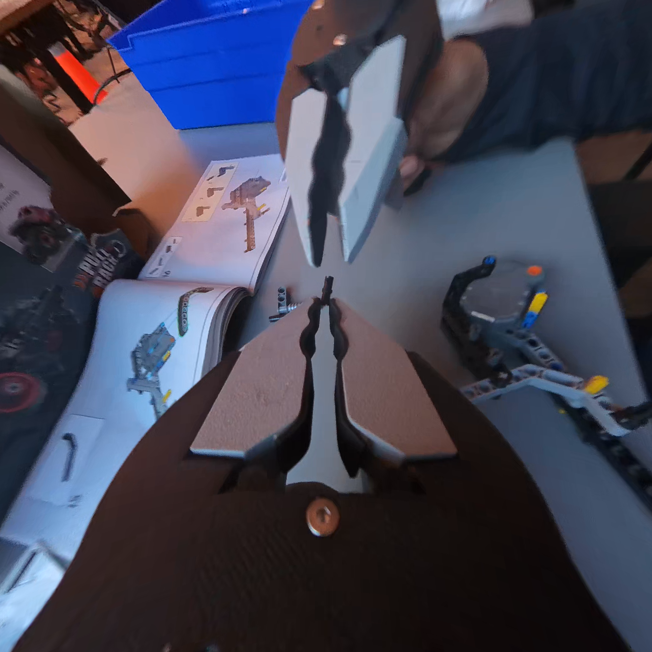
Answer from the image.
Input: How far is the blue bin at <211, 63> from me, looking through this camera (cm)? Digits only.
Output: 31.6
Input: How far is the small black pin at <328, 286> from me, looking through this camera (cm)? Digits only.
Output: 14.6
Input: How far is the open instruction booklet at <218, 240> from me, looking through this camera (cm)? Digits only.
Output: 26.9
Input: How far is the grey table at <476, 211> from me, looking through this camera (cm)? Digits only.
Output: 22.9
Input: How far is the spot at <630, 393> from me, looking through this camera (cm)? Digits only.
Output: 14.9
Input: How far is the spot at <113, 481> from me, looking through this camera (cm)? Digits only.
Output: 5.9
